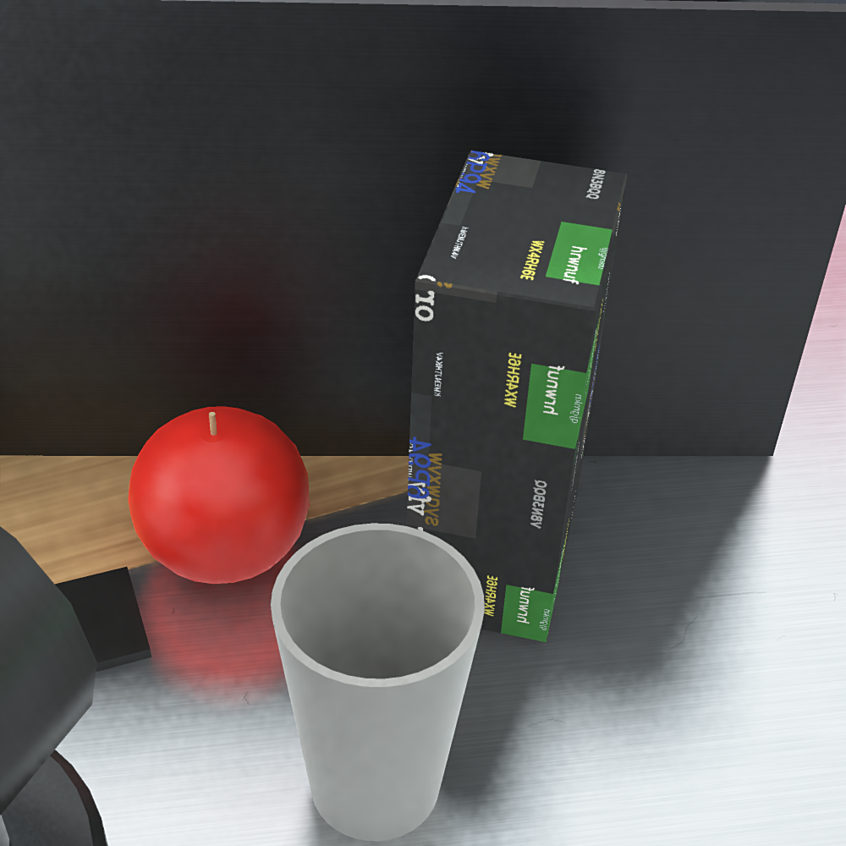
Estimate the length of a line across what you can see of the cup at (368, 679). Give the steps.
True size: about 6.1 cm
Opposite edges: (281, 657), (461, 703)
Apparent size = sqrt((461 - 281)^2 + (703 - 657)^2) = 186 px
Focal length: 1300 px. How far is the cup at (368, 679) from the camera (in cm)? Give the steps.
Distance from the camera = focal length * true size / apparent size = 1300 * 6.1 / 186 = 42.6 cm
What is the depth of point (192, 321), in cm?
55.3
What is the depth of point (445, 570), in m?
0.430
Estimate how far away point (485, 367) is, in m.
0.442
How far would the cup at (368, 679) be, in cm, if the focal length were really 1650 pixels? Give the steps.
Distance from the camera = focal length * true size / apparent size = 1650 * 6.1 / 186 = 54.1 cm
